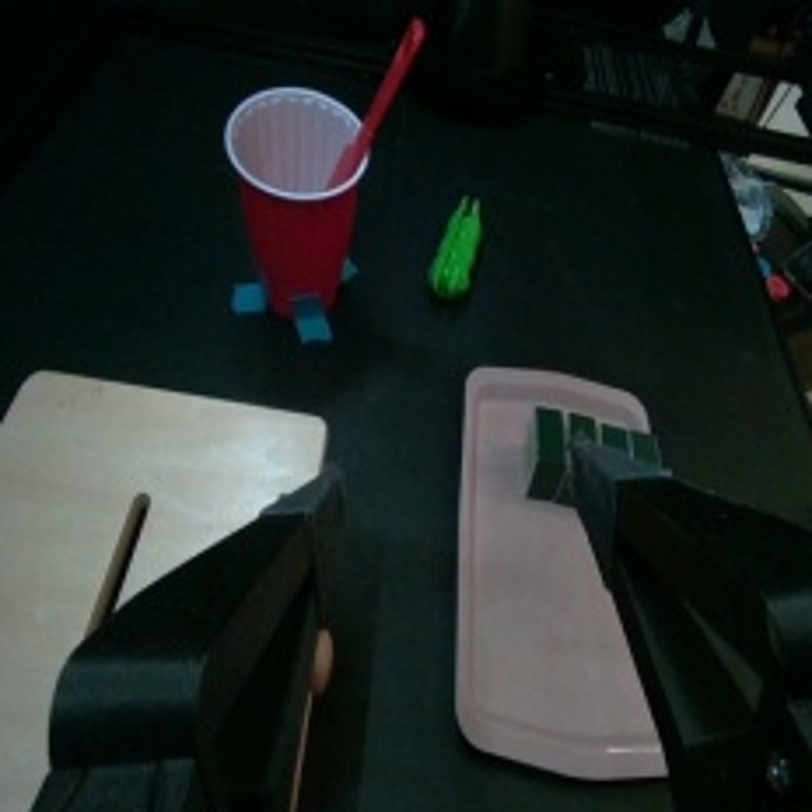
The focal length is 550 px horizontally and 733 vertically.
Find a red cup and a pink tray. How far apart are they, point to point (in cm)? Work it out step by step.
Red cup: at (285, 148), depth ≈ 45.7 cm
Pink tray: at (547, 670), depth ≈ 36.0 cm
Offset across the image ≈ 35.4 cm
Depth offset = 45.7 - 36.0 = 9.7 cm
Total distance = √(offset across the image² + depth offset²) = √(35.4² + 9.7²) = 36.7 cm
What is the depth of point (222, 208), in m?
0.54
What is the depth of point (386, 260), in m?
0.54
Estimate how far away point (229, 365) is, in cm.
45.0
